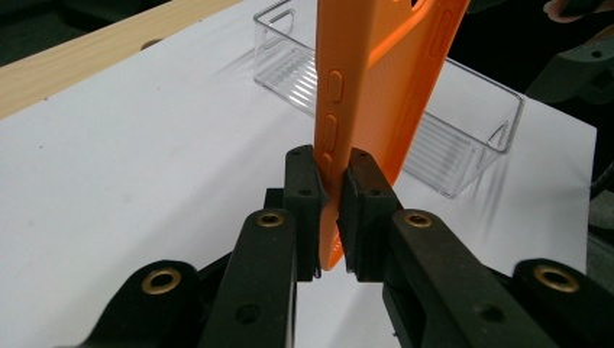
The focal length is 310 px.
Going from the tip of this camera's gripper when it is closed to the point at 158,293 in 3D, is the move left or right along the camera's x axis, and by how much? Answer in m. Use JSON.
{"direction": "left", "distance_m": 0.037}

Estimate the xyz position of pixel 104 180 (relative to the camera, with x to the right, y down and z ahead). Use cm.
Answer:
(-16.4, 0.6, 25.6)

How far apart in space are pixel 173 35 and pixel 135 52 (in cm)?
5.1

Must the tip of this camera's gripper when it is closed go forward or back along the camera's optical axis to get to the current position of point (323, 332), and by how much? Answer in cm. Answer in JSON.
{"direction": "forward", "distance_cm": 10.4}

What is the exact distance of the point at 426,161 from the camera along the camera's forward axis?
32.6 cm

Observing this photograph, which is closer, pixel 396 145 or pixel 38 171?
pixel 396 145

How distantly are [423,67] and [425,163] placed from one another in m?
0.226

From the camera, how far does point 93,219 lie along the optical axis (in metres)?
0.235

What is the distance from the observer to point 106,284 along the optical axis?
211mm

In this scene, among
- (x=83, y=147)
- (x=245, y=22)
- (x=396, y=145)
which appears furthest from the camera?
(x=245, y=22)

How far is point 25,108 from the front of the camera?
12.11 inches

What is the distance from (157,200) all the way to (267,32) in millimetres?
200

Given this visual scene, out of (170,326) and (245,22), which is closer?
(170,326)

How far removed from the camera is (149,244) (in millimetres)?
232

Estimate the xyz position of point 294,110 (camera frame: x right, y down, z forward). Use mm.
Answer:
(-12, -68, 341)

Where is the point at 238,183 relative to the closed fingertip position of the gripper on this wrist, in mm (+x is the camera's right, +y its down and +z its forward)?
(-70, 2, 163)

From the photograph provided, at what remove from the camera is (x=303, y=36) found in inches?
16.79

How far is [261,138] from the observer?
0.310 metres

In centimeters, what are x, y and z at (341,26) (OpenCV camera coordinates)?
(0.7, -3.0, 6.3)

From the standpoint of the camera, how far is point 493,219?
0.299 meters

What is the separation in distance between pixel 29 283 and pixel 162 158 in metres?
0.125

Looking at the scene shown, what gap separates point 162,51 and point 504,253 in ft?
1.352

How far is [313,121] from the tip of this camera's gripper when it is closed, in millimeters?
233

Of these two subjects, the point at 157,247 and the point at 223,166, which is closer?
the point at 157,247

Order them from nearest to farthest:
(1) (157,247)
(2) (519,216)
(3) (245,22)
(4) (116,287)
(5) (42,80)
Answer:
(4) (116,287) → (1) (157,247) → (2) (519,216) → (5) (42,80) → (3) (245,22)

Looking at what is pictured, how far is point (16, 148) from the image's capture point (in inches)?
10.20

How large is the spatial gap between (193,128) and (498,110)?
37.6 centimetres
